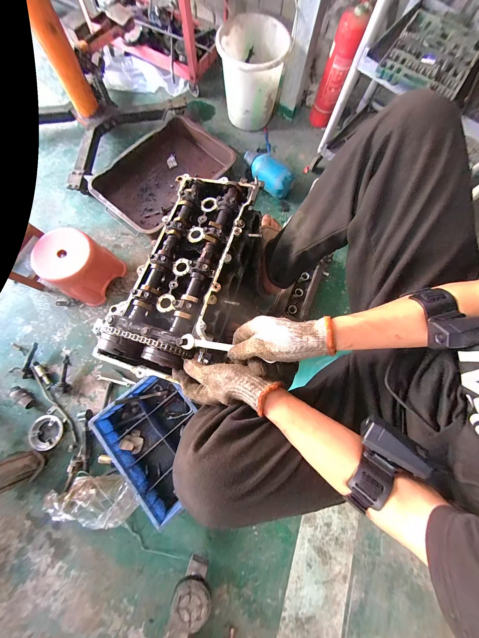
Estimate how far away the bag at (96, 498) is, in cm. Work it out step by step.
Edge pixels: (42, 506), (138, 501)
Actual span ≈ 33.9 cm
Span in pixels = √((138 - 42)² + (506 - 501)²) = 96 px
Focal length ≈ 220 px
Distance from the camera = focal length × actual span / span in pixels = 220 × 33.9 / 96 = 77.7 cm
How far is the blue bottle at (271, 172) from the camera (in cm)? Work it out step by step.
Edge pixels: (244, 154), (290, 190)
Actual span ≈ 30.8 cm
Span in pixels = √((290 - 244)² + (190 - 154)²) = 58 px
Distance from the camera = focal length × actual span / span in pixels = 220 × 30.8 / 58 = 116.8 cm
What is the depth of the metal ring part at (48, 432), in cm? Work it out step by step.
Edge pixels: (45, 414), (45, 451)
Actual span ≈ 14.7 cm
Span in pixels = 451 - 414 = 37 px
Distance from the camera = focal length × actual span / span in pixels = 220 × 14.7 / 37 = 87.4 cm
